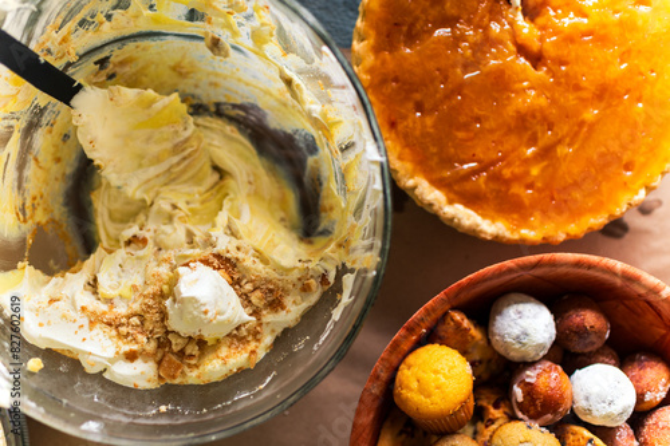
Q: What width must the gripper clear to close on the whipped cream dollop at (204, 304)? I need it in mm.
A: 42
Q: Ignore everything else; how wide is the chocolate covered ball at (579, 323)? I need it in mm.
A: 30
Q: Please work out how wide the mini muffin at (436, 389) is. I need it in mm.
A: 42
